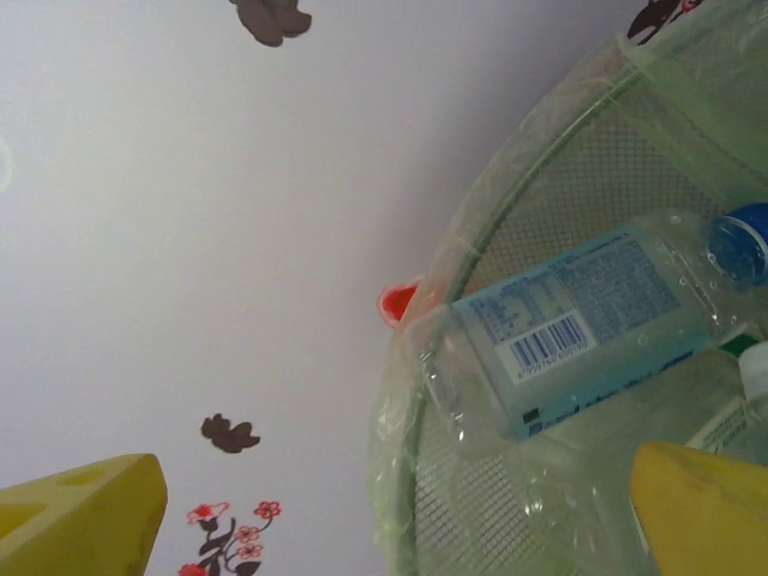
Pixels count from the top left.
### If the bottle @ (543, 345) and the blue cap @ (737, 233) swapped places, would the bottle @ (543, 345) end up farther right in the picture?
yes

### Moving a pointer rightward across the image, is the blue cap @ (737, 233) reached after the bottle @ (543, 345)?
yes

